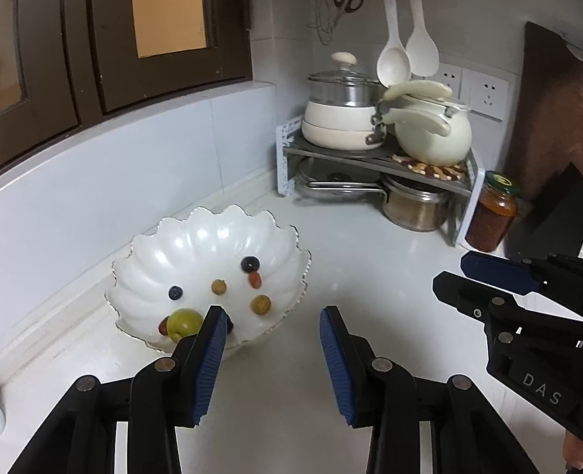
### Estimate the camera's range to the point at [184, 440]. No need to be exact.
0.22 m

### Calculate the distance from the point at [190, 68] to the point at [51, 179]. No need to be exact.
0.33 m

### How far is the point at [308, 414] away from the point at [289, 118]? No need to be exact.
0.61 m

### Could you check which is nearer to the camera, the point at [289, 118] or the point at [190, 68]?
The point at [190, 68]

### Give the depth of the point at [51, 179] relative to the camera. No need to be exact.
0.26 m

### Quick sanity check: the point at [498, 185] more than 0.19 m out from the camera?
Yes

